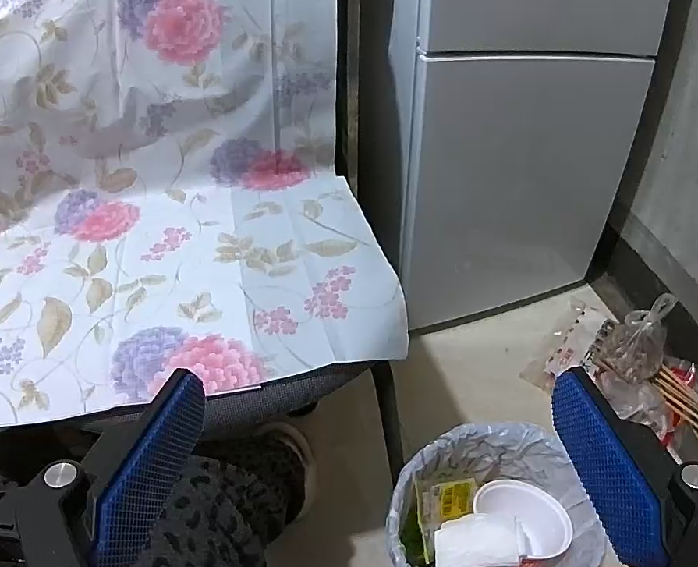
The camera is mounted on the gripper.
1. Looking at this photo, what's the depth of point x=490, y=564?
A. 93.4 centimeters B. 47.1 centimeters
B.
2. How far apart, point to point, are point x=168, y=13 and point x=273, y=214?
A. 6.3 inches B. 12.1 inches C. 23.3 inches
B.
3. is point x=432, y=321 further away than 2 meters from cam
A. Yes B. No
B.
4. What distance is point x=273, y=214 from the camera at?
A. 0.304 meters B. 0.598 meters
B.
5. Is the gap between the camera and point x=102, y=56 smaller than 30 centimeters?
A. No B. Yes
A.
